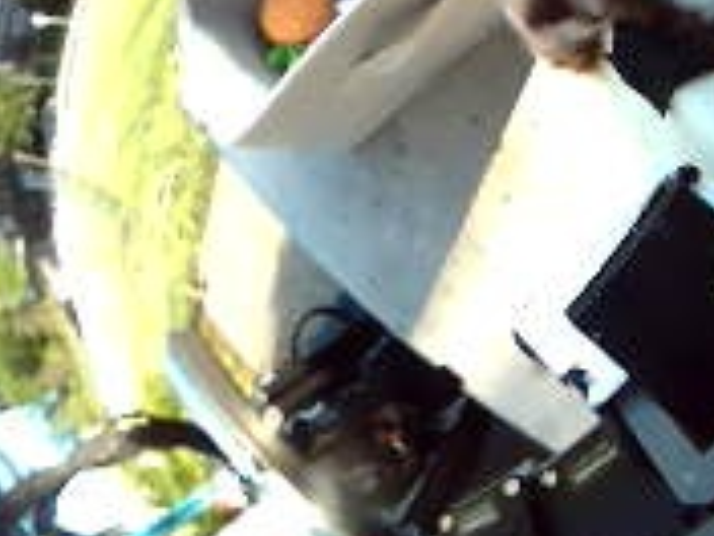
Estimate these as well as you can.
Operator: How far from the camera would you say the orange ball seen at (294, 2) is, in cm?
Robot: Its depth is about 25.9 centimetres.
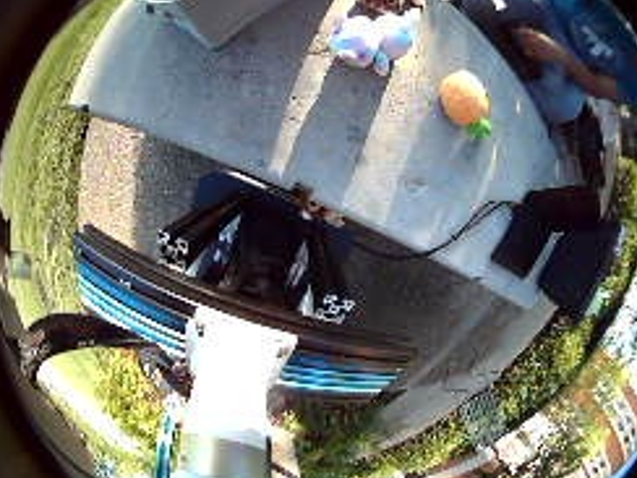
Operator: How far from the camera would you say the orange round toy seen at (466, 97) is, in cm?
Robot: Its depth is about 22.8 centimetres.
